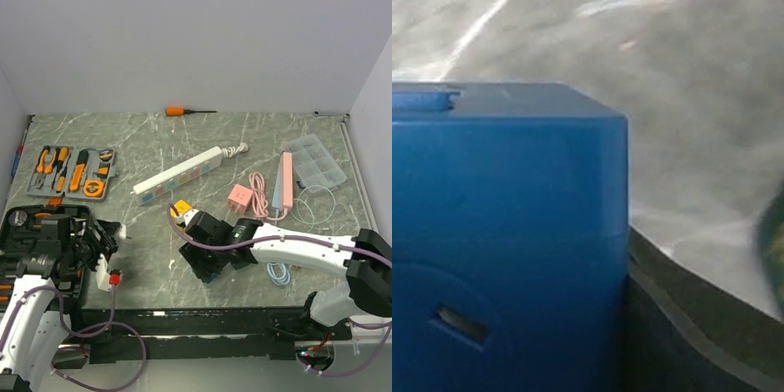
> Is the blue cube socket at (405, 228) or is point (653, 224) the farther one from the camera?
point (653, 224)
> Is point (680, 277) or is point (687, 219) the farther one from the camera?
point (687, 219)
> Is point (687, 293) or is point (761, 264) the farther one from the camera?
point (761, 264)
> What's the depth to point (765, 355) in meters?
about 0.080 m
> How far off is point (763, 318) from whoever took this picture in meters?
about 0.094 m
